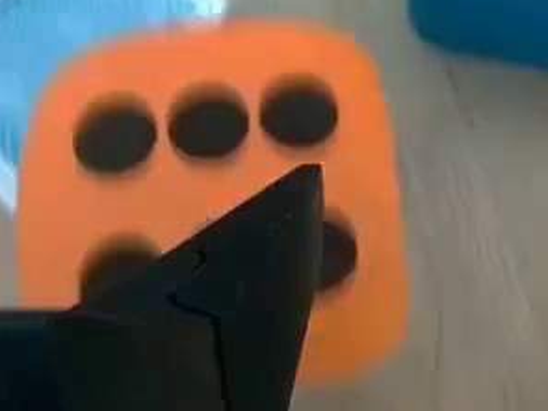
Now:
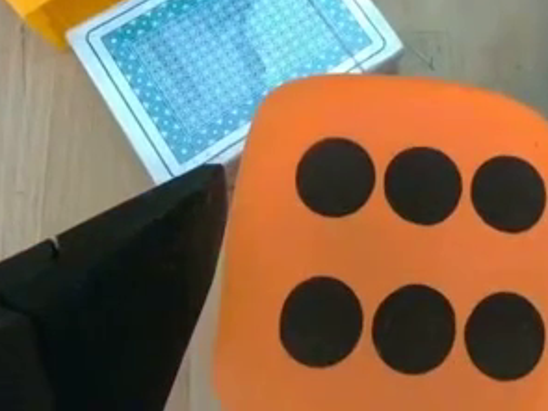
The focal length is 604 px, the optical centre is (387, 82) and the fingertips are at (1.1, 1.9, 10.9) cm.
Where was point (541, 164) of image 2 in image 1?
[333, 74]
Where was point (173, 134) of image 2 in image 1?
[6, 143]
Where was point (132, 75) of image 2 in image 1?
out of view
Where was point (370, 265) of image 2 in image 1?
[162, 208]
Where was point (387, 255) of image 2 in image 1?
[178, 195]
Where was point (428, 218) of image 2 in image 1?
[217, 150]
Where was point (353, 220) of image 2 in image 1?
[139, 172]
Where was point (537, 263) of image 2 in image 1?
[340, 168]
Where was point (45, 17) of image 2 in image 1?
out of view
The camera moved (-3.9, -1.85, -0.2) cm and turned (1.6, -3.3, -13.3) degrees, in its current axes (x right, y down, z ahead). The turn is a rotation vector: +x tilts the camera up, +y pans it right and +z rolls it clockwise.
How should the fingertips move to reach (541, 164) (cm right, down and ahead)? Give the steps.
In image 1: (333, 74)
Lens distortion: small
Without the rotation = (333, 74) rotated by (-1.6, 3.3, 13.3) degrees = (369, 83)
Disparity in x = 369 - 541 = -172 px
Pixels from centre = 369 - 387 = -18 px
Depth = (focal length * move right - pixels from centre * move ahead) / disparity = (604 * (-3.9) - (-18) * (-0.2)) / (-172) = (-2355.6 - 3.6) / (-172) = -2359.2 / (-172) = 13.7 cm
Right of the camera = (x - centre x) * depth / focal length = (541 - 387) * 13.7 / 604 = 3.5 cm
Down from the camera = (y - centre y) * depth / focal length = (164 - 82) * 13.7 / 604 = 1.9 cm
Offset = (right, down, depth) - fingertips = (3.5, 1.9, 13.7) - (1.1, 1.9, 10.9) = (2.4, 0.0, 2.8) cm
Between the fingers? no
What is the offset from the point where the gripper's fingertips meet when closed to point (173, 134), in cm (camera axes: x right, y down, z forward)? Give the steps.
In image 1: (6, 143)
Lens distortion: small
Without the rotation = (6, 143) rotated by (-1.6, 3.3, 13.3) degrees = (47, 75)
Disparity in x = 47 - 173 = -126 px
Pixels from centre = 47 - 387 = -340 px
Depth = (focal length * move right - pixels from centre * move ahead) / disparity = (604 * (-3.9) - (-340) * (-0.2)) / (-126) = (-2355.6 - 68) / (-126) = -2423.6 / (-126) = 19.2 cm
Right of the camera = (x - centre x) * depth / focal length = (173 - 387) * 19.2 / 604 = -6.8 cm
Down from the camera = (y - centre y) * depth / focal length = (134 - 82) * 19.2 / 604 = 1.7 cm
Offset = (right, down, depth) - fingertips = (-6.8, 1.7, 19.2) - (1.1, 1.9, 10.9) = (-7.9, -0.2, 8.3) cm
Between the fingers? no
